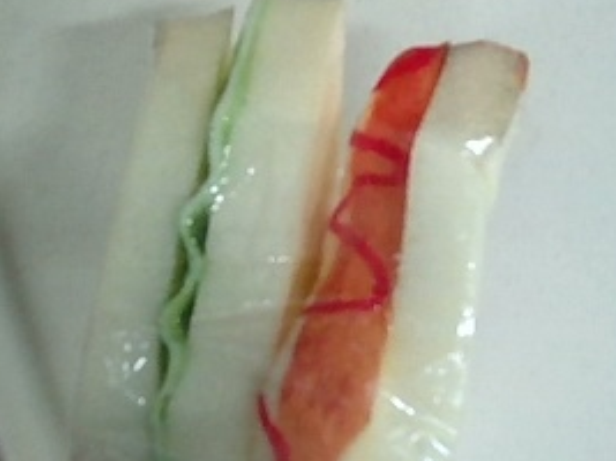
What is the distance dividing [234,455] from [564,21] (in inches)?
4.78

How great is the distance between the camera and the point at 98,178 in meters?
0.174

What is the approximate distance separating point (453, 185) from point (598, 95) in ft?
0.319

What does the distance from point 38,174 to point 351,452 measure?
0.100m

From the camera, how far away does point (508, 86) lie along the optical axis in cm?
11.1

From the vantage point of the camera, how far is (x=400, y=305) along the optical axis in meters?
0.100

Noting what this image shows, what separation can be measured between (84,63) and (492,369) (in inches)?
4.56

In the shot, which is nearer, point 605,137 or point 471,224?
point 471,224

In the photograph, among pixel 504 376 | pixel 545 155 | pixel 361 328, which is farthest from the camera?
pixel 504 376

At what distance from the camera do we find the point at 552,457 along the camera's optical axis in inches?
8.93

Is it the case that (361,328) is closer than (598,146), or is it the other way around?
(361,328)

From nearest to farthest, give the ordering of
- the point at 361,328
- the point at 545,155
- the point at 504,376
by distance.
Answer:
the point at 361,328 < the point at 545,155 < the point at 504,376

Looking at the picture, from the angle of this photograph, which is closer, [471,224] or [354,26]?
[471,224]

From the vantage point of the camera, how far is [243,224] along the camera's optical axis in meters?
0.103

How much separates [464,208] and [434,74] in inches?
0.75

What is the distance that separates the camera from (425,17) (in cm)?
17.3

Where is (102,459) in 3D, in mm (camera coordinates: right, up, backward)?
(-23, -26, -102)

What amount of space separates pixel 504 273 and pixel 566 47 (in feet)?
0.170

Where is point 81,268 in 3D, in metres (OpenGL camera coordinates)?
(-0.045, -0.008, -0.181)

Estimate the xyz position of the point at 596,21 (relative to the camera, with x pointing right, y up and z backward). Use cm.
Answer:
(5.9, 4.3, -18.1)

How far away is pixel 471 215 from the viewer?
104 millimetres

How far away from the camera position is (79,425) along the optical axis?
0.104 m

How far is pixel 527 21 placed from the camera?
178mm
